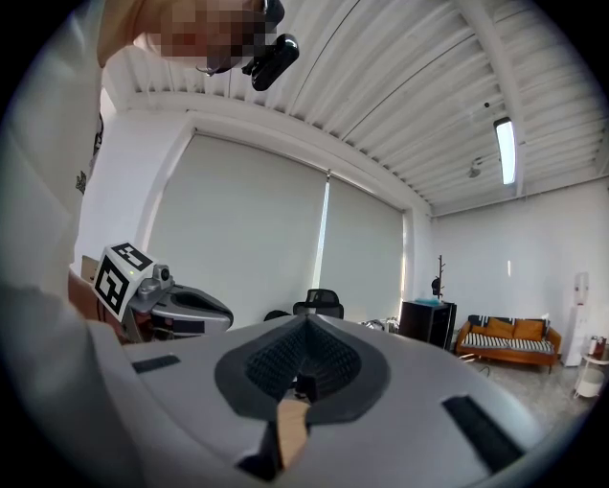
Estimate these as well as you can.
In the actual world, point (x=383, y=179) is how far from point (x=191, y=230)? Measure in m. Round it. 2.7 m
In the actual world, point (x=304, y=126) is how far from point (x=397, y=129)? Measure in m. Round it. 1.2 m
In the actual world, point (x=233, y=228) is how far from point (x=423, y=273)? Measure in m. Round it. 3.4 m
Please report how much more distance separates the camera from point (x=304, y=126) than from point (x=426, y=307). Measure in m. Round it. 0.5 m
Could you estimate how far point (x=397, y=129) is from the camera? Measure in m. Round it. 1.3 m
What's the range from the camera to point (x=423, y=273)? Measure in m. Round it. 2.4 m
